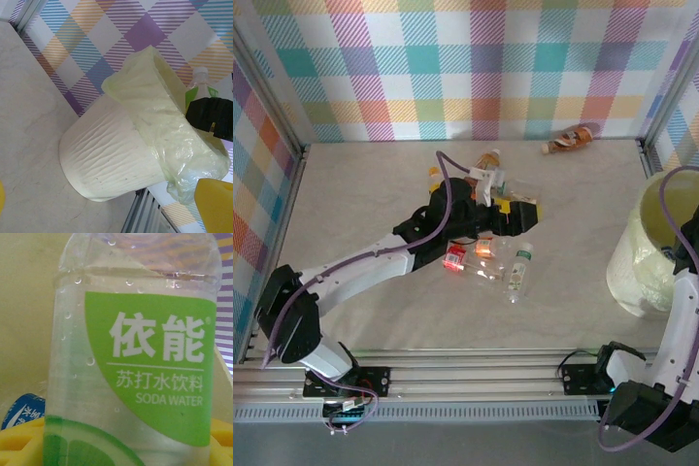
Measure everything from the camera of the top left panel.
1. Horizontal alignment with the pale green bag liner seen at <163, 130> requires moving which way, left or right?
The answer is right.
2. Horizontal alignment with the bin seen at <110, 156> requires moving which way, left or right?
The answer is right.
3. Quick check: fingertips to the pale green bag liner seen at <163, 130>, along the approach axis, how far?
The pale green bag liner seen at <163, 130> is 18.7 centimetres ahead.
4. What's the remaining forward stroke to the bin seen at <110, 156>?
About 22.7 centimetres along the axis.
